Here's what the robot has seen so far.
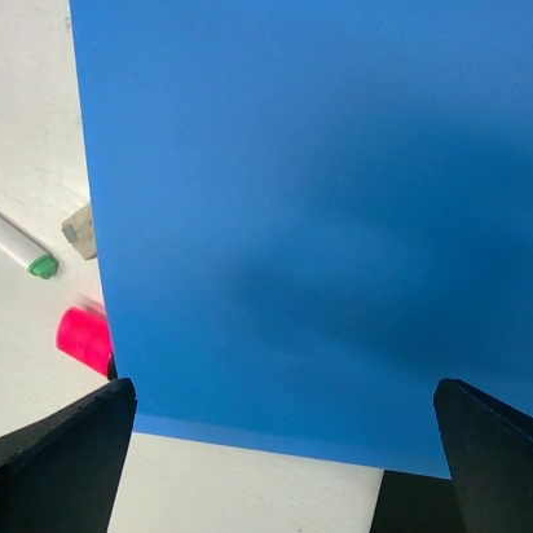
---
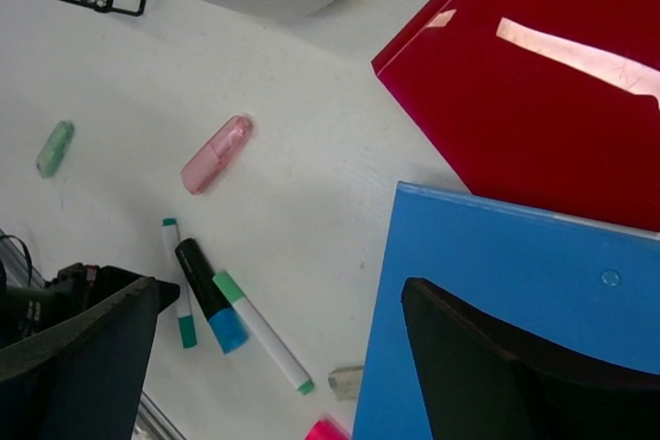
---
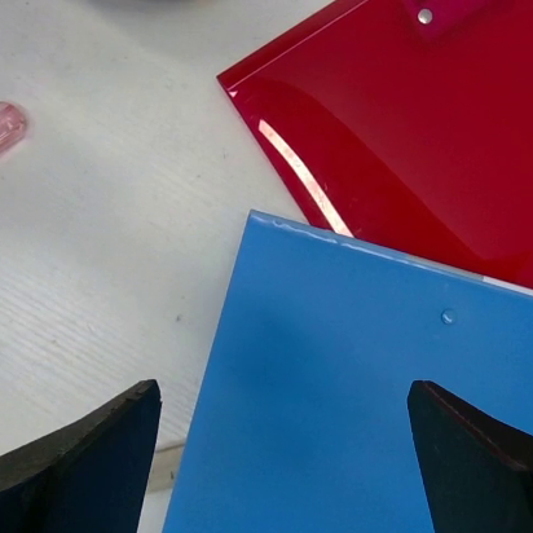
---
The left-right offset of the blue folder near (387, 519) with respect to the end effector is 5.4 cm right.
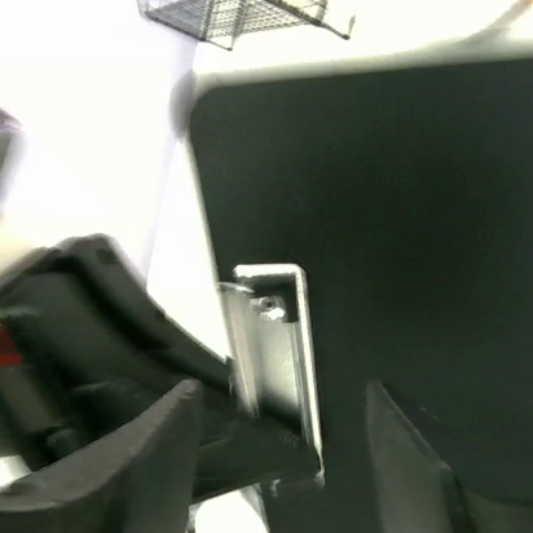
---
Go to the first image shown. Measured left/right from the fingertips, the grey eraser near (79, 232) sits 9.3 cm left.
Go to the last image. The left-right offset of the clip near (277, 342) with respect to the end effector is 0.2 cm left.
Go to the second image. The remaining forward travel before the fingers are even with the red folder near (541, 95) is 12.5 cm.
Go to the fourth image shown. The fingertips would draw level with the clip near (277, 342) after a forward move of 2.8 cm.
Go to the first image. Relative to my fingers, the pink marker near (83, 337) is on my left.
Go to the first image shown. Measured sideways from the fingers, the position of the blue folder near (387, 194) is 3.6 cm right.
